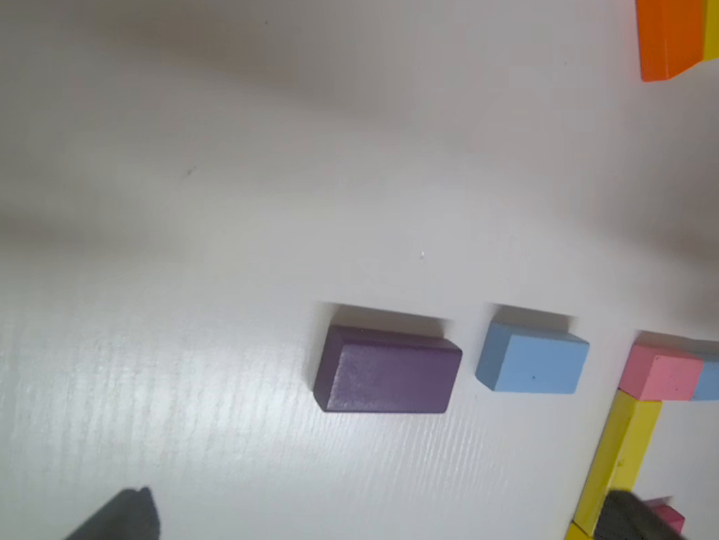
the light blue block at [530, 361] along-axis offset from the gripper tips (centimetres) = 11.3
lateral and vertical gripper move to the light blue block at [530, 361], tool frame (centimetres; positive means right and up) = 7.4, -5.4
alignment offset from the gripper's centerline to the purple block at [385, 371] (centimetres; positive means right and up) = 0.3, -3.3
